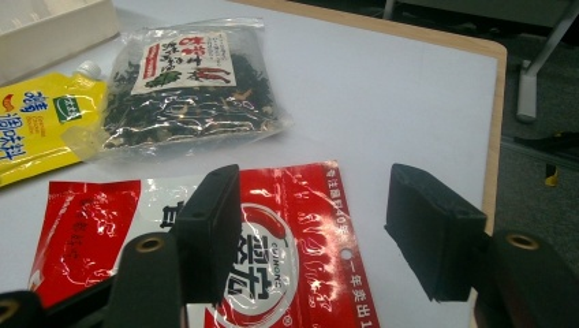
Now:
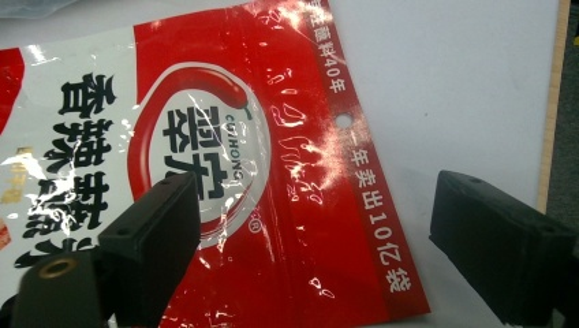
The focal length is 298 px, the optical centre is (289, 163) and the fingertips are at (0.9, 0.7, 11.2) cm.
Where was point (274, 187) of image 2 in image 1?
[300, 295]
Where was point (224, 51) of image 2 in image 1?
[272, 198]
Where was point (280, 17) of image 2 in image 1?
[309, 178]
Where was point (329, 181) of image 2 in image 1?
[335, 295]
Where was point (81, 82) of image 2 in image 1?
[176, 206]
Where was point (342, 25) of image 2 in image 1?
[348, 189]
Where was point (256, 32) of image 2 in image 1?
[293, 187]
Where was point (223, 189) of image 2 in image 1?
[268, 293]
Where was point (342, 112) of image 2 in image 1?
[345, 248]
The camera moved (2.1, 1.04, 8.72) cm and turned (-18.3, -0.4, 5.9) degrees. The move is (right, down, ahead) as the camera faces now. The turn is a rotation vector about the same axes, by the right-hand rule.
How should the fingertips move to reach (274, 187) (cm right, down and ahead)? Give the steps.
Same point in image 1: (300, 295)
Lens distortion: small
Without the rotation = (300, 295) rotated by (18.3, 0.4, -5.9) degrees = (309, 191)
Parallax in x = 309 - 274 = 35 px
Pixels from centre = 309 - 289 = 20 px
Depth = (focal length * move right - pixels from centre * move ahead) / parallax = (298 * 2.1 - 20 * 8.72) / 35 = (625.8 - 174.4) / 35 = 451.4 / 35 = 12.9 cm
Right of the camera = (x - centre x) * depth / focal length = (274 - 289) * 12.9 / 298 = -0.6 cm
Down from the camera = (y - centre y) * depth / focal length = (187 - 163) * 12.9 / 298 = 1.0 cm
From the fingertips = (right, down, depth) - fingertips = (-0.6, 1.0, 12.9) - (0.9, 0.7, 11.2) = (-1.5, 0.3, 1.7) cm
Between the fingers? maybe
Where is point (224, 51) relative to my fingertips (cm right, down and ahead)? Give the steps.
Same point in image 1: (272, 198)
Lens distortion: small
Without the rotation = (272, 198) rotated by (18.3, 0.4, -5.9) degrees = (273, 103)
Parallax in y = 103 - 51 = 52 px
Pixels from centre = 103 - 163 = -60 px
Depth = (focal length * move down - pixels from centre * move ahead) / parallax = (298 * 1.04 - (-60) * 8.72) / 52 = (309.92 - (-523.2)) / 52 = 833.12 / 52 = 16.0 cm
Right of the camera = (x - centre x) * depth / focal length = (224 - 289) * 16.0 / 298 = -3.5 cm
Down from the camera = (y - centre y) * depth / focal length = (51 - 163) * 16.0 / 298 = -6.0 cm
From the fingertips = (right, down, depth) - fingertips = (-3.5, -6.0, 16.0) - (0.9, 0.7, 11.2) = (-4.4, -6.7, 4.8) cm
Between the fingers? no
